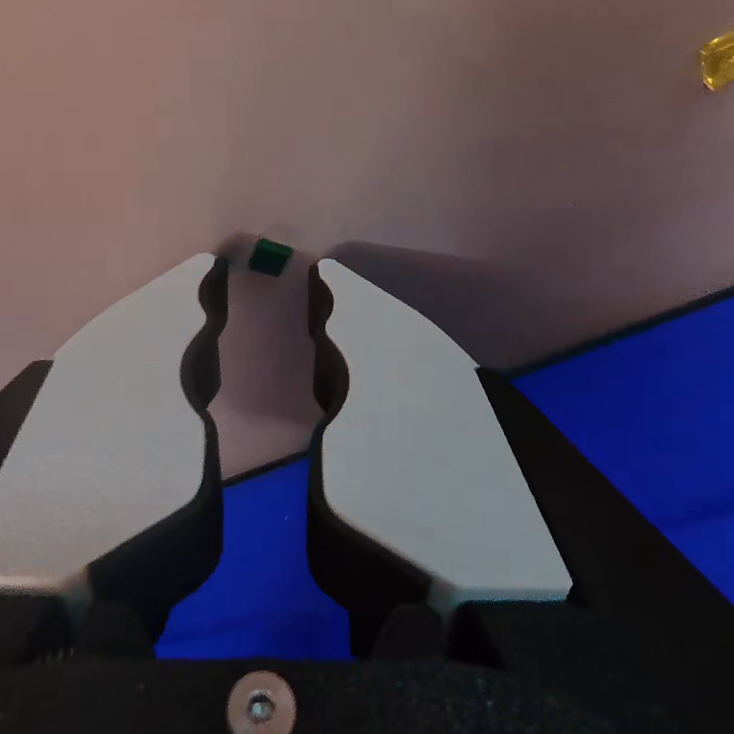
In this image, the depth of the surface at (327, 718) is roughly 0.05 meters.
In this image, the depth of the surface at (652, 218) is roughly 0.14 meters.
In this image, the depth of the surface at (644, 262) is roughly 0.15 meters.
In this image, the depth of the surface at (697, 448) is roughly 0.14 meters.
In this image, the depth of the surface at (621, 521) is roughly 0.08 meters.
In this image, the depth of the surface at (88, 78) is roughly 0.10 meters.
